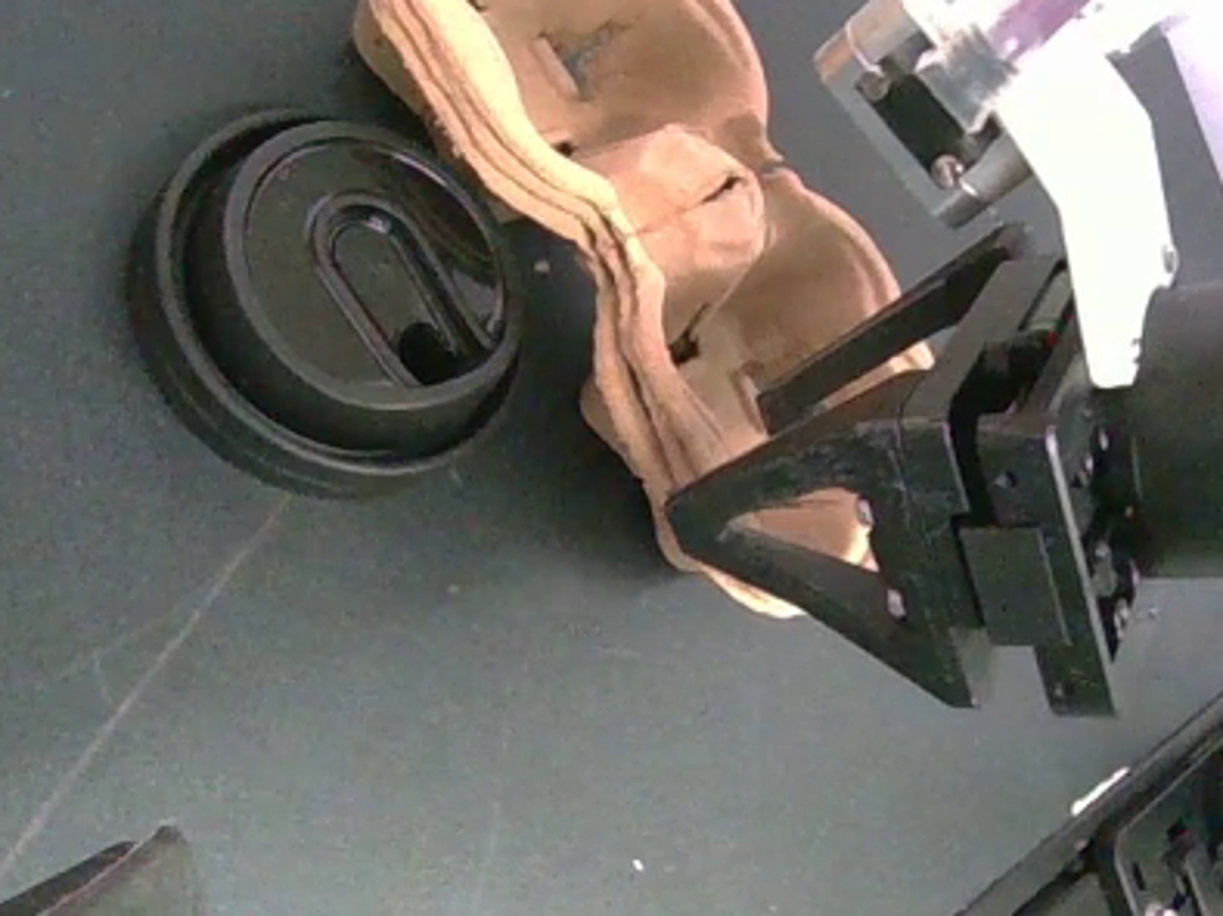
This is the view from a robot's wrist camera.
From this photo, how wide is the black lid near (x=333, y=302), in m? 0.080 meters
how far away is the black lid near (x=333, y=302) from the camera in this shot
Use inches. 10.1 inches
